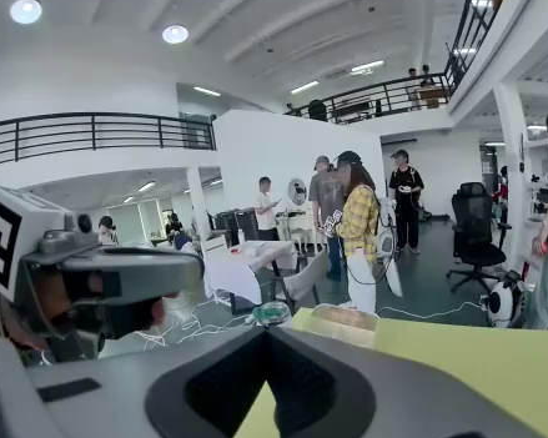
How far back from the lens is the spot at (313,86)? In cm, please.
roughly 717.9 cm
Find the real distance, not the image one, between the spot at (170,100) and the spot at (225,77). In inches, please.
roughly 91.9 in
